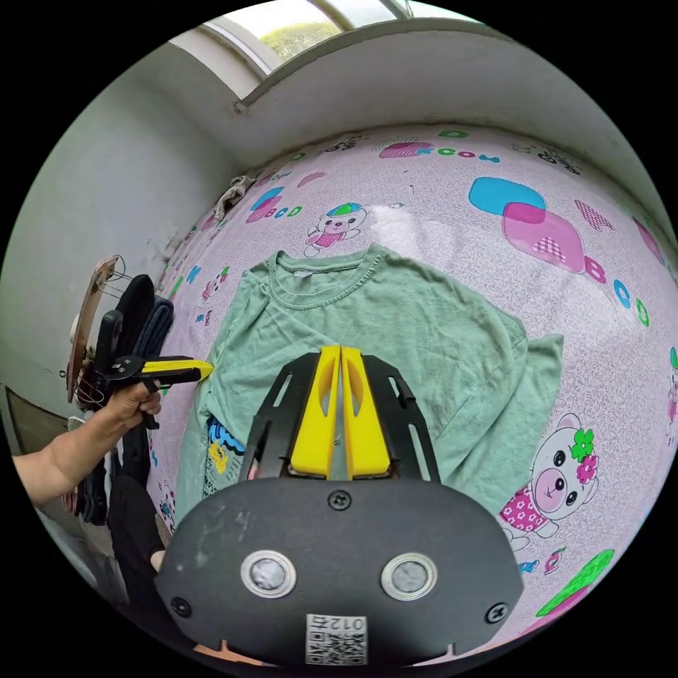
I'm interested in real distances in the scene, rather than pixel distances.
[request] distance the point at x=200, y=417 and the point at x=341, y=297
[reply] About 50.4 centimetres.
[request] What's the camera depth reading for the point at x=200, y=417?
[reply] About 46.5 centimetres.
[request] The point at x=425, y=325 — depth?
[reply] About 31.5 centimetres.
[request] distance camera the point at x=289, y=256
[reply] About 56.1 centimetres.
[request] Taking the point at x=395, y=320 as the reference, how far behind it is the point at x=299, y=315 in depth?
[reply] About 10.1 centimetres.
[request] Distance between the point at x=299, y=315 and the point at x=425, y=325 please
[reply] About 27.1 centimetres.
